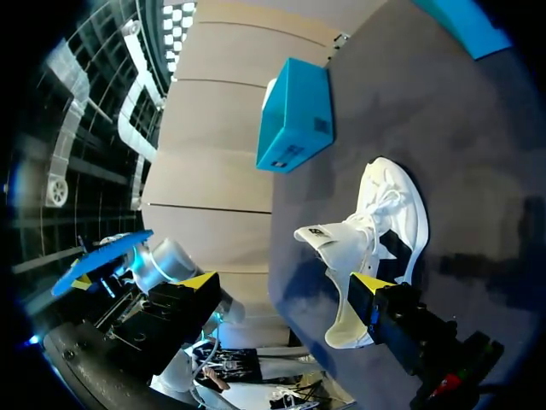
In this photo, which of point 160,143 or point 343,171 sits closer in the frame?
point 343,171

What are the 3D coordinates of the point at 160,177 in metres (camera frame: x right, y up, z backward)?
(-1.219, 0.322, -1.440)

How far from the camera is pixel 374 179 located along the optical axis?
0.231 metres

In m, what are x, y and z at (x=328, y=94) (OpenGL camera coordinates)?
(0.133, 0.351, -0.454)

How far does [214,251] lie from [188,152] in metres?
1.075

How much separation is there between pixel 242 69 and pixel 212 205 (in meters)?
1.523

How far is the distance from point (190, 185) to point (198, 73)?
49.69 inches

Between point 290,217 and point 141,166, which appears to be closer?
point 290,217

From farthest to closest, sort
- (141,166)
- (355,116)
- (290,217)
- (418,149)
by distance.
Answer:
1. (141,166)
2. (290,217)
3. (355,116)
4. (418,149)

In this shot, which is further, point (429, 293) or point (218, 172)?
point (218, 172)

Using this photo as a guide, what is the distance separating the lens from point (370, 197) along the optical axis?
212 millimetres

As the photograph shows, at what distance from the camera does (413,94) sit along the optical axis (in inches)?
7.79

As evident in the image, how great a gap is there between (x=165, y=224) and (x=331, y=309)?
1.678m

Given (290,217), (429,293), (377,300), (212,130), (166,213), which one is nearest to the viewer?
(377,300)

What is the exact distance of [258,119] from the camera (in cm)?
176.4

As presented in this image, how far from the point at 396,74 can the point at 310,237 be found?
34.7cm

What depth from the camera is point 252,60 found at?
4.820 ft

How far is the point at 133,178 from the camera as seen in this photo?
4.689 metres

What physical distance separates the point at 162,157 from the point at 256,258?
1.504m

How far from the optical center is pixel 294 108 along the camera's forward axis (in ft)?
1.335

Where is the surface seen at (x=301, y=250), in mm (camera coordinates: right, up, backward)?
(56, -136, -591)

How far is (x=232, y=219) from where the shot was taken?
166.3 centimetres

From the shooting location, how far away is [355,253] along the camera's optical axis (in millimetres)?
180
